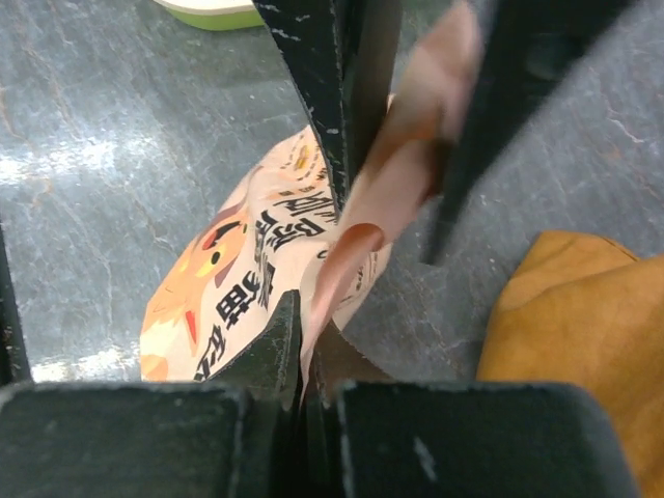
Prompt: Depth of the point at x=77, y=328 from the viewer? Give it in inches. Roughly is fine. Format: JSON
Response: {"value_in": 14}

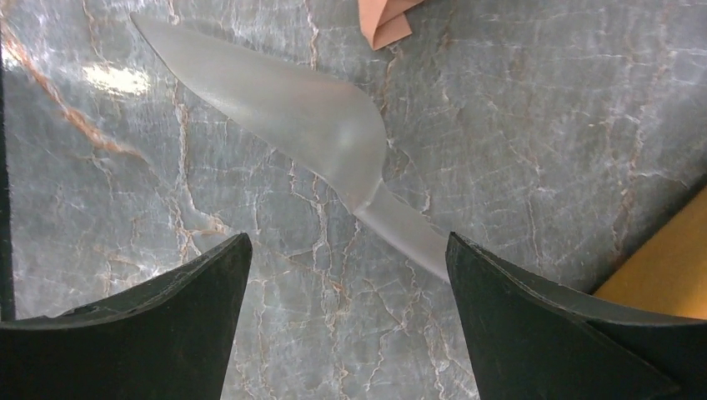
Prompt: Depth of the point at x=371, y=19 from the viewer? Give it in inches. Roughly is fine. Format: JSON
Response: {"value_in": 7}

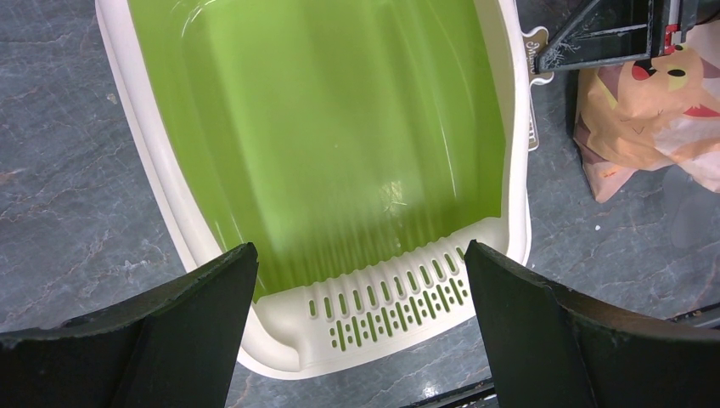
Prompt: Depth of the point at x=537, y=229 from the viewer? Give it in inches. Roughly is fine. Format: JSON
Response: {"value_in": 17}

